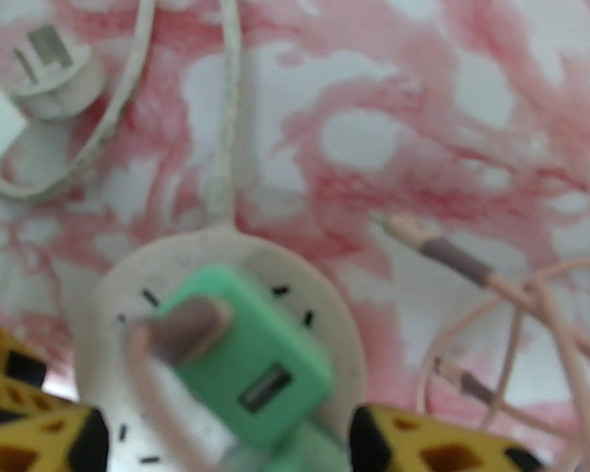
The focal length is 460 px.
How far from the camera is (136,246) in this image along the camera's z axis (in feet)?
0.57

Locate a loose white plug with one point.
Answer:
(53, 73)

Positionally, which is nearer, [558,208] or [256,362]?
[256,362]

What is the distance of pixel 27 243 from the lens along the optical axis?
176 millimetres

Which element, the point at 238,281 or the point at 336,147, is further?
the point at 336,147

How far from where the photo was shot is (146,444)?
140 millimetres

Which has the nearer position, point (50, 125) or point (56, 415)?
point (56, 415)

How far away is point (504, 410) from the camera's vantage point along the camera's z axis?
0.523 feet

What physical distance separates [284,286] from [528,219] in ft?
0.33

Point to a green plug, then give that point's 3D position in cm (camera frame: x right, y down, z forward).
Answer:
[258, 371], at (-0.9, 3.5, 11.5)

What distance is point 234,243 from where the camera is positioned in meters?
0.14

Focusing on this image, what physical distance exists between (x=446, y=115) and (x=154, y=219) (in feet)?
0.40

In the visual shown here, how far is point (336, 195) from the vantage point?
0.17m

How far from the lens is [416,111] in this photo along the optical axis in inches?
6.59

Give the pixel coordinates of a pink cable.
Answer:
(537, 304)

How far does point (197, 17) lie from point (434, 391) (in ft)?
0.59

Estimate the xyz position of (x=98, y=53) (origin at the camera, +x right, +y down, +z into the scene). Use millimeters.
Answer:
(-86, -82, 178)

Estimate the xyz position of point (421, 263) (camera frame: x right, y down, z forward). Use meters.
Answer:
(0.047, 0.010, 0.165)

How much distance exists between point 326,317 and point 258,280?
24 mm

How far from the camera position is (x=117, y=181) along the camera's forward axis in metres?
0.17
